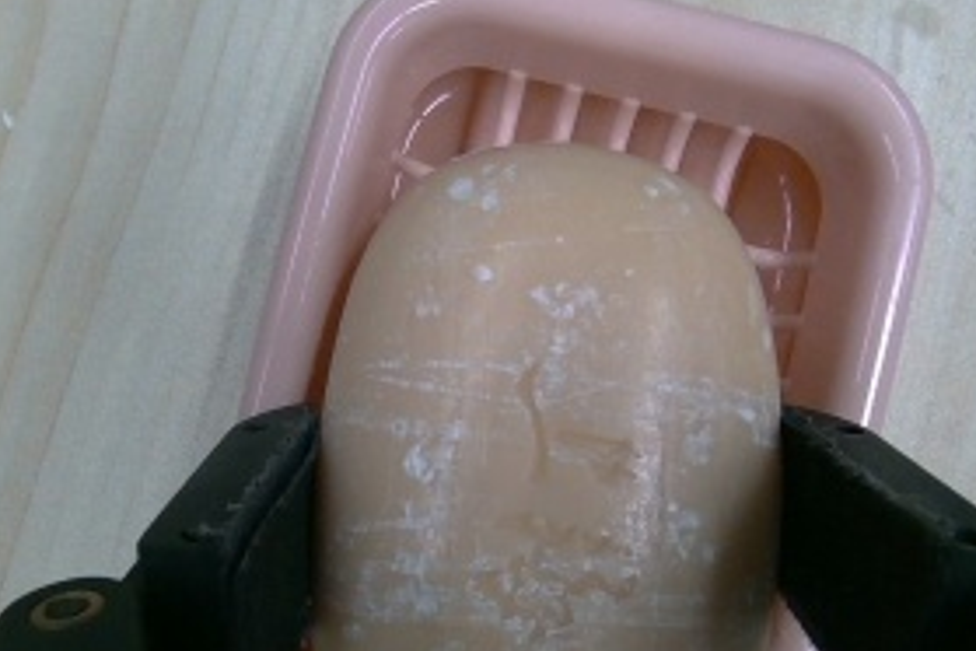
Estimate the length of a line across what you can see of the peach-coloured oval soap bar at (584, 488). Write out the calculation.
Physical size ≈ 5.1 cm
Opposite edges: (320, 488), (774, 488)
Apparent size = 774 - 320 = 454 px
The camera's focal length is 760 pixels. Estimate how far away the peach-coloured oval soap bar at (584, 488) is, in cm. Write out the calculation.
Depth = focal length × physical size / apparent size = 760 × 5.1 / 454 = 8.5 cm
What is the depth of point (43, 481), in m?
0.136
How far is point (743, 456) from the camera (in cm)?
8.3
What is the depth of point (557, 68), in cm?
12.0
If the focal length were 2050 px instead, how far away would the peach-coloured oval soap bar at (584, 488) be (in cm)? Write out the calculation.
Depth = focal length × physical size / apparent size = 2050 × 5.1 / 454 = 23.0 cm
